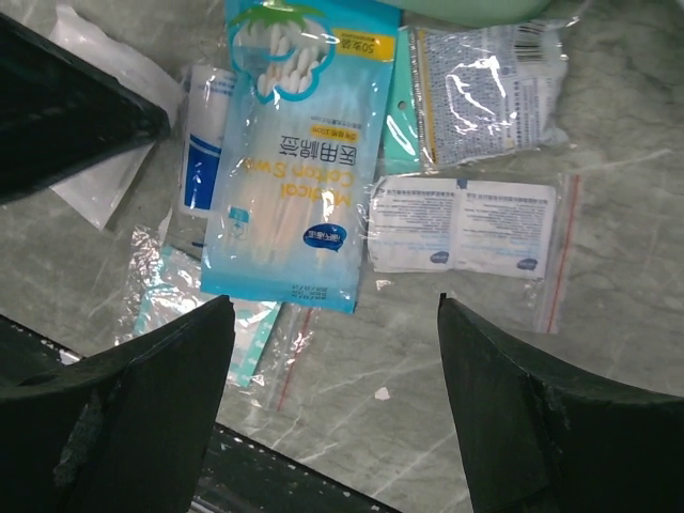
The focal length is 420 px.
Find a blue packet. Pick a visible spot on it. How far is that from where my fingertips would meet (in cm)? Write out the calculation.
Where the fingertips would meet: pixel (335, 306), depth ≈ 14.9 cm
Blue packet: pixel (312, 59), depth ≈ 22.3 cm
Ahead = object depth - fingertip depth = 22.3 - 14.9 = 7.4 cm
Right of the fingertips ≈ -1.5 cm
Down from the fingertips ≈ -12.2 cm
Total distance = √(ahead² + right² + down²) = √(7.4² + (-1.5)² + (-12.2)²) = 14.3 cm
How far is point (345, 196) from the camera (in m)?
0.237
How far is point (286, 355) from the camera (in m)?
0.271
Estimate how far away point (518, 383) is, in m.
0.077
